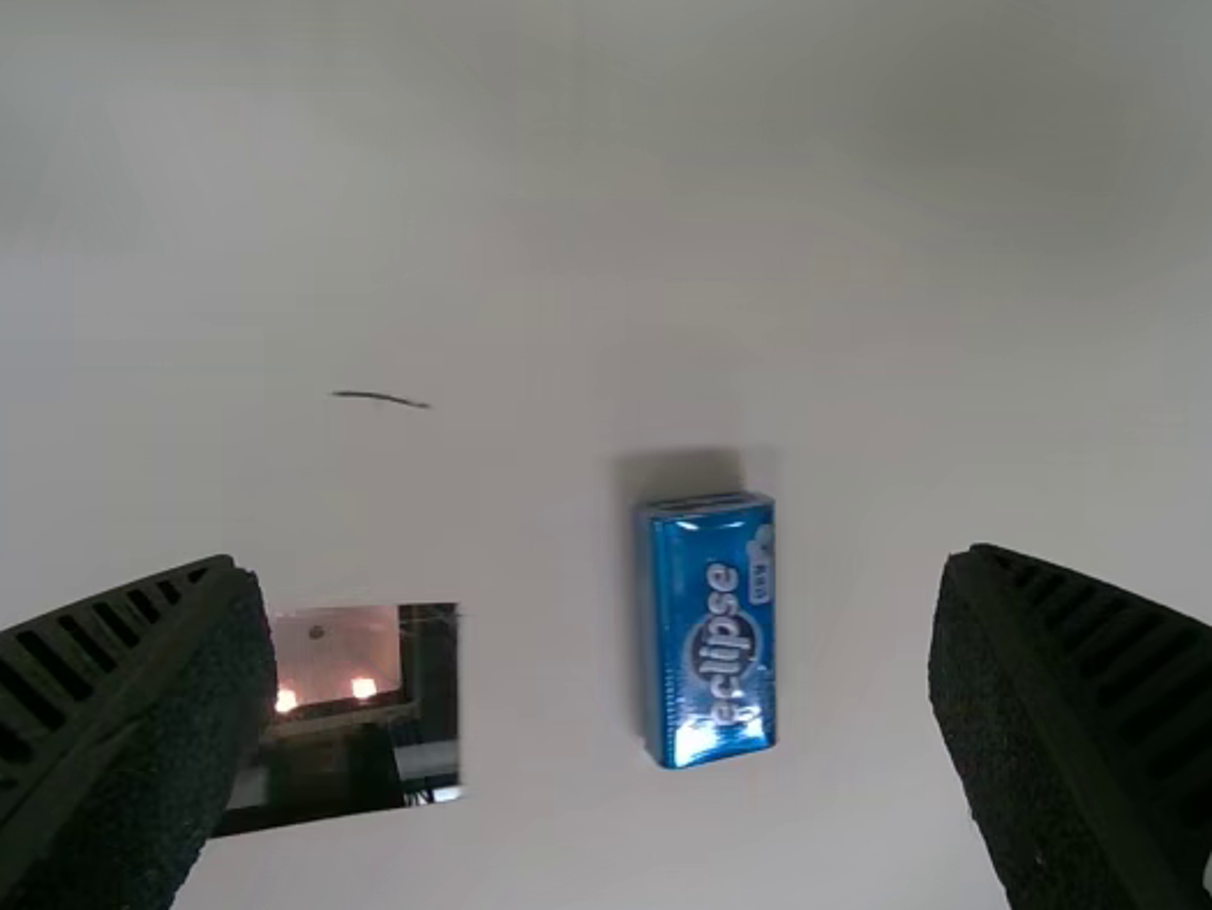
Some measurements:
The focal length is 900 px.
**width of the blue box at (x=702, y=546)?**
roughly 3.8 cm

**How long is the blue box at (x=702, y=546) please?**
roughly 7.7 cm

